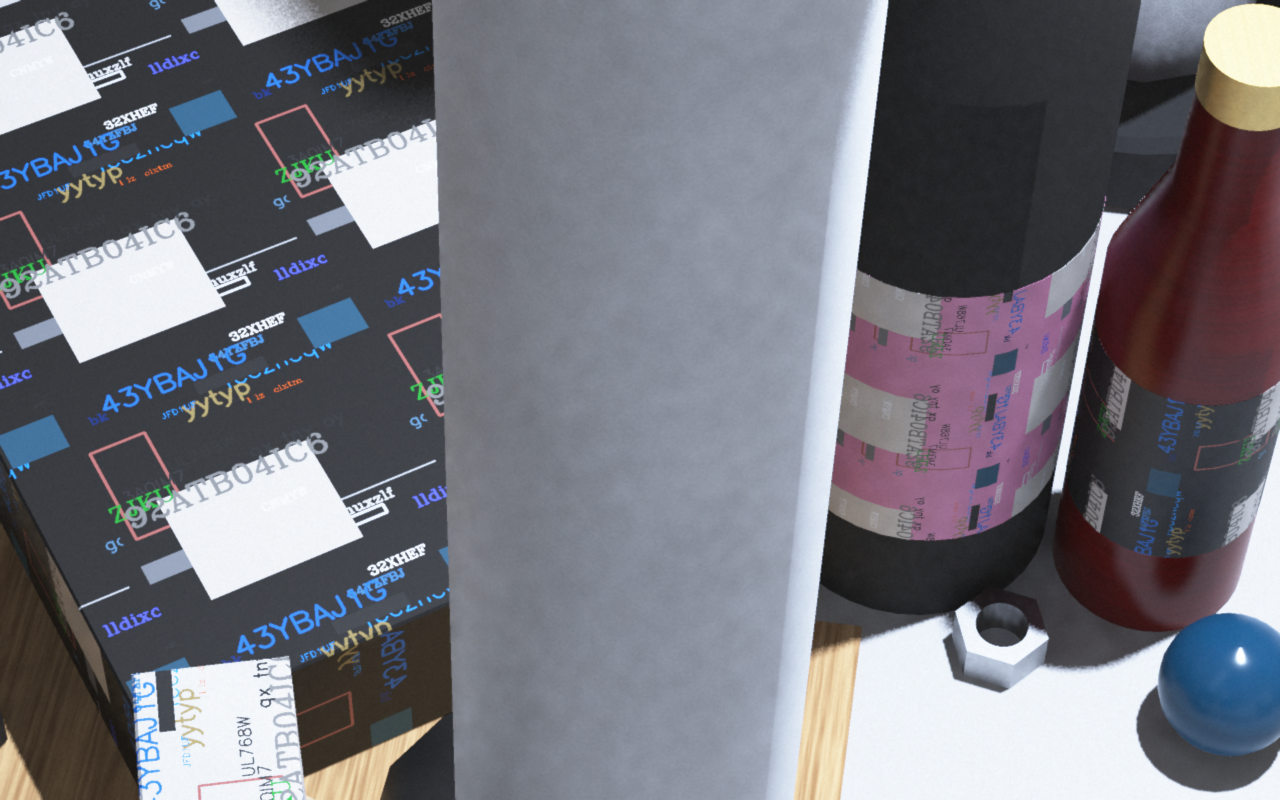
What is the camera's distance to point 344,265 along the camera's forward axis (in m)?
1.076

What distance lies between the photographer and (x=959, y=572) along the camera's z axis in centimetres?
105.4

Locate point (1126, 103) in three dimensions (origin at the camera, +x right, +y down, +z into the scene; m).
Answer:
(0.164, -0.100, 1.156)

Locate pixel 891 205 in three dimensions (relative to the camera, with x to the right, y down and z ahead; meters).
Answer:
(0.068, -0.052, 0.925)

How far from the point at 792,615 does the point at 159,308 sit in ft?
1.348

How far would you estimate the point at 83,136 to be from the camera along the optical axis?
110.8 centimetres

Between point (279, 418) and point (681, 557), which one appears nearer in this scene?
point (681, 557)

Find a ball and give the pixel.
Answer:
(1223,684)

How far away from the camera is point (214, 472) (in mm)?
1026

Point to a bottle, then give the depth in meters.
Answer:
(1184, 358), 0.962 meters

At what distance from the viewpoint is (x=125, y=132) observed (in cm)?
110.9

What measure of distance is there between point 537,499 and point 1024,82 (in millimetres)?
280

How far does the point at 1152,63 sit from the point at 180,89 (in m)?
0.325

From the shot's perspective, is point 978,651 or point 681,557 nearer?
point 681,557

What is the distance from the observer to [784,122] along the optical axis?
1.868 ft

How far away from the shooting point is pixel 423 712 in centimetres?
103.5

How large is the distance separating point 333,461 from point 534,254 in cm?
44.1

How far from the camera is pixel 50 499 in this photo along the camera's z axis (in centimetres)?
101.9

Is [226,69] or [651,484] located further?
[226,69]
